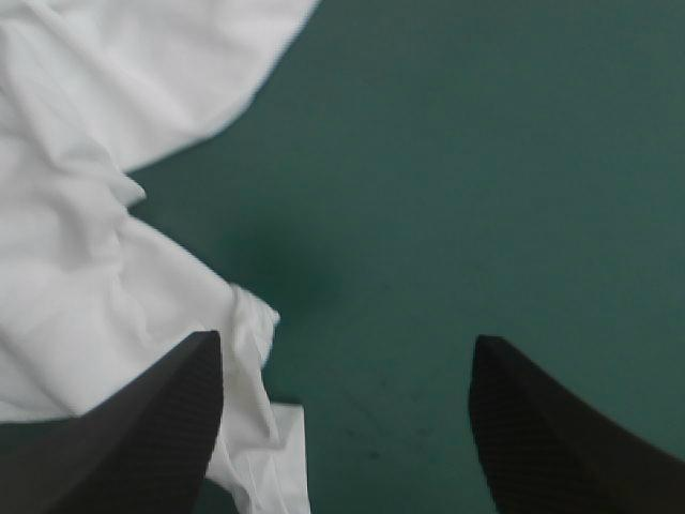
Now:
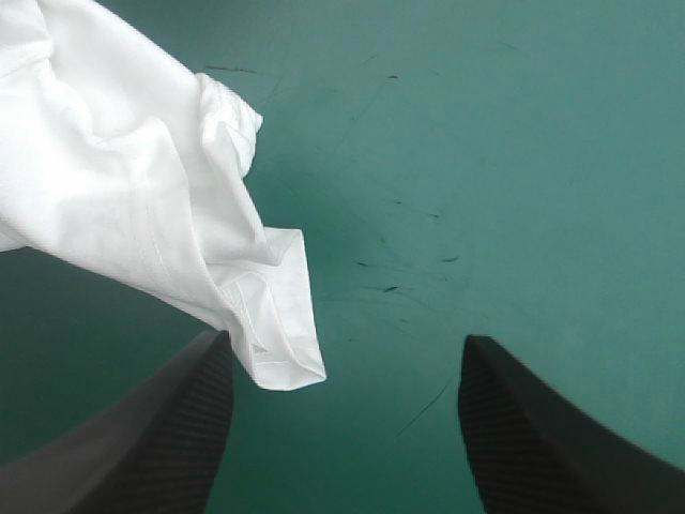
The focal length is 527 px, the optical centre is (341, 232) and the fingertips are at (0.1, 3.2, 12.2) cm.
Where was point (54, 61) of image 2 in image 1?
[122, 276]
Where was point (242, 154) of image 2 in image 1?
[263, 353]
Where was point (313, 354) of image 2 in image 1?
[302, 510]
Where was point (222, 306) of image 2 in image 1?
[235, 481]
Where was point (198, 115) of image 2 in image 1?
[232, 324]
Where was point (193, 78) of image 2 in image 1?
[230, 292]
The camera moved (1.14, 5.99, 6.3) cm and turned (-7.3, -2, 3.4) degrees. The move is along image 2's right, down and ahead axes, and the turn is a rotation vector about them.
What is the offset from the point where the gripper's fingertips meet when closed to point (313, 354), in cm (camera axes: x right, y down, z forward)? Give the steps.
Same point in image 1: (302, 510)
Lens distortion: small
Without the rotation = (302, 510) rotated by (7.3, 2, -3.4) degrees = (336, 430)
Disparity in y = 430 − 354 = 76 px
Pixels from centre = 430 − 232 = 198 px
Depth = (focal length × move down − pixels from centre × move ahead) / disparity = (527 × 5.99 − 198 × 6.3) / 76 = (3156.73 − 1247.4) / 76 = 1909.33 / 76 = 25.1 cm
Right of the camera = (x − centre x) × depth / focal length = (313 − 341) × 25.1 / 527 = -1.3 cm
Down from the camera = (y − centre y) × depth / focal length = (354 − 232) × 25.1 / 527 = 5.8 cm
From the fingertips = (right, down, depth) − fingertips = (-1.3, 5.8, 25.1) − (0.1, 3.2, 12.2) = (-1.4, 2.6, 12.9) cm
Between the fingers? no
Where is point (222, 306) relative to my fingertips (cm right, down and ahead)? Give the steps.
Same point in image 1: (235, 481)
Lens distortion: small
Without the rotation = (235, 481) rotated by (7.3, 2, -3.4) degrees = (271, 407)
Disparity in y = 407 − 306 = 101 px
Pixels from centre = 407 − 232 = 175 px
Depth = (focal length × move down − pixels from centre × move ahead) / disparity = (527 × 5.99 − 175 × 6.3) / 101 = (3156.73 − 1102.5) / 101 = 2054.23 / 101 = 20.3 cm
Right of the camera = (x − centre x) × depth / focal length = (222 − 341) × 20.3 / 527 = -4.6 cm
Down from the camera = (y − centre y) × depth / focal length = (306 − 232) × 20.3 / 527 = 2.9 cm
From the fingertips = (right, down, depth) − fingertips = (-4.6, 2.9, 20.3) − (0.1, 3.2, 12.2) = (-4.7, -0.3, 8.1) cm
Between the fingers? no
